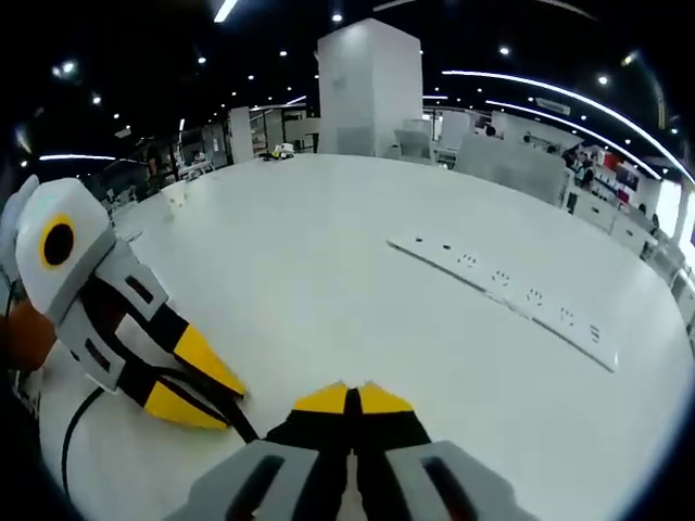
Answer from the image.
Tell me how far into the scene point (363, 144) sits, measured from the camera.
Looks like 233.4 centimeters.
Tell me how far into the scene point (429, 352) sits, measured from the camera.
Looks like 14.1 centimeters.
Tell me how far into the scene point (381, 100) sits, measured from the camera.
Looks like 199.1 centimeters.
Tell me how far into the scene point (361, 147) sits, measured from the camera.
Looks like 237.1 centimeters.
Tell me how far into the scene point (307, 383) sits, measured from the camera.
Looks like 12.6 centimeters.
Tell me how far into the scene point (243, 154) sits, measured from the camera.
Looks like 534.7 centimeters.
